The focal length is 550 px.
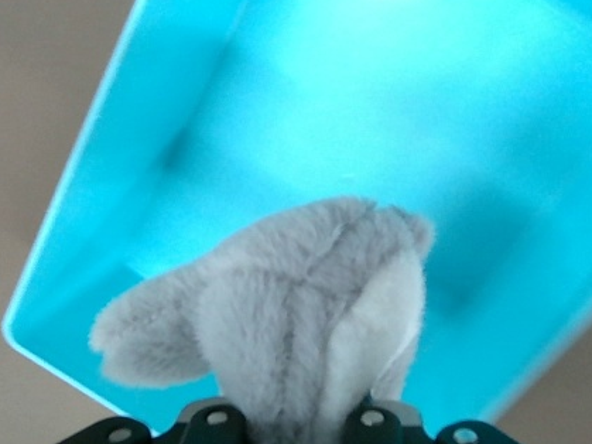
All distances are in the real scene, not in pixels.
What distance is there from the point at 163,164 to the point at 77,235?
0.074 meters

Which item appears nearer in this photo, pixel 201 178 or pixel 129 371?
pixel 129 371

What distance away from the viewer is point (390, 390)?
14.0cm

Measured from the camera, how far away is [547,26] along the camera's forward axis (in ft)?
0.930

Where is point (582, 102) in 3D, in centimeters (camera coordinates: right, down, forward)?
(16.2, -6.7, 29.3)

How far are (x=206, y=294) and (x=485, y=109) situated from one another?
0.227m

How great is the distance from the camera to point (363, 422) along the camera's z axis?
121 mm

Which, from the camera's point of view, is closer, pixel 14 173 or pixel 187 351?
pixel 187 351

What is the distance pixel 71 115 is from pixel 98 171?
10.2 cm

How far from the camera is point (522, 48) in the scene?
0.956 feet

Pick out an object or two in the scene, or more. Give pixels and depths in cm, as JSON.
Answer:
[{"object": "grey plush", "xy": [296, 311], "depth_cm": 13.5}]

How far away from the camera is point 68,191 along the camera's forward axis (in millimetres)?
290

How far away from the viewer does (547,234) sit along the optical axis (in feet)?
1.006

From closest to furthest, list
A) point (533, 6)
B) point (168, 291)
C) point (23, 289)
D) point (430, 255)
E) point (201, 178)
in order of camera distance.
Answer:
point (168, 291)
point (533, 6)
point (23, 289)
point (430, 255)
point (201, 178)

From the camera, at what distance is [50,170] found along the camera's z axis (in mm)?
402

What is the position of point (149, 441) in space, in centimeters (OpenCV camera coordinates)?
(-3.0, 4.6, 12.0)

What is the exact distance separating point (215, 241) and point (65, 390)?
206mm

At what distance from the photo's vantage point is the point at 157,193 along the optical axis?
386 millimetres
